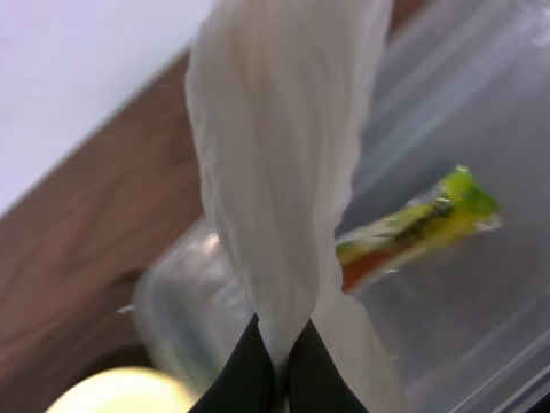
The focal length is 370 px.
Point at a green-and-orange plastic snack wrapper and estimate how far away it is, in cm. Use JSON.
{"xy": [454, 212], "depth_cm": 21.6}
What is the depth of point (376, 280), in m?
0.23
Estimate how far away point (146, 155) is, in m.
0.33
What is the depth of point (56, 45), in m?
0.28
